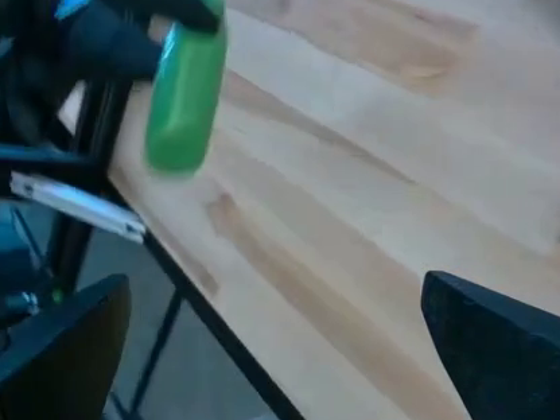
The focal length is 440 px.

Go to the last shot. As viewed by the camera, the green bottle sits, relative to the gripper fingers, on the left.
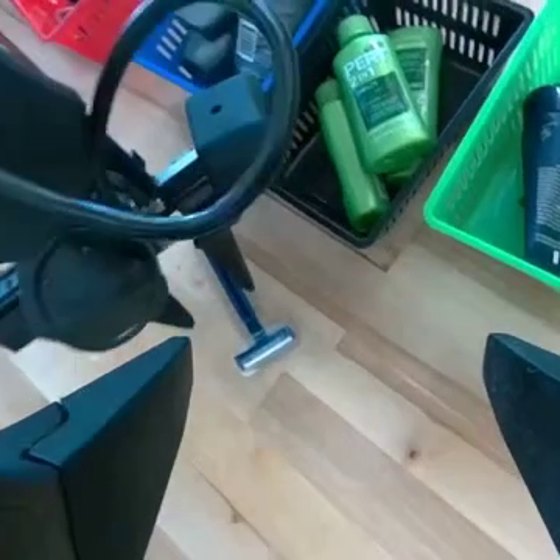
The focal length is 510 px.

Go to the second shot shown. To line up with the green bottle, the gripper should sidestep right.
